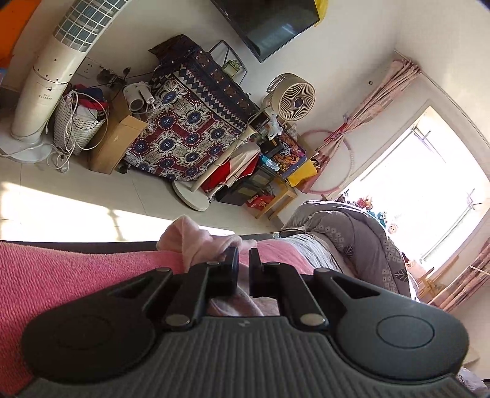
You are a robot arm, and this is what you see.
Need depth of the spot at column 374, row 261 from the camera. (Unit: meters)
0.821
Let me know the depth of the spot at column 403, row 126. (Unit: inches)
79.5
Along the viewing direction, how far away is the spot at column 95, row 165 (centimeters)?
83.2
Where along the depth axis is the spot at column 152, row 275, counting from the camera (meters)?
0.085
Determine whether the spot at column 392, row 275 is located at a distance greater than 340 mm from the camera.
yes
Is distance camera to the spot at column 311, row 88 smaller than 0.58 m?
no
